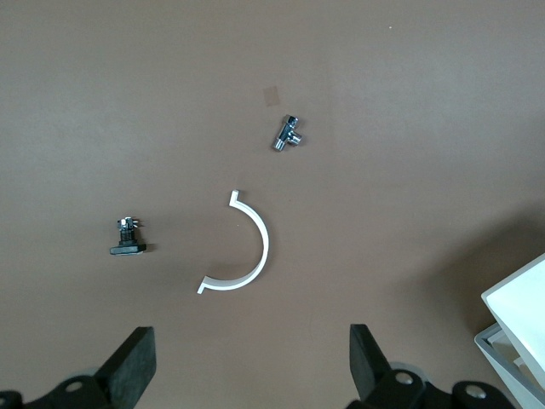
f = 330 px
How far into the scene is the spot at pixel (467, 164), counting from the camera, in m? ~0.548 m.
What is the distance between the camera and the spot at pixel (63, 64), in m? ~0.535 m.
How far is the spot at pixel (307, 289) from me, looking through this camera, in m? ~0.592 m.
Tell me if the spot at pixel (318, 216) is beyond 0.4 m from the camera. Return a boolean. True
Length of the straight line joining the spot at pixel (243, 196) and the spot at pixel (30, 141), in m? ~0.377 m.
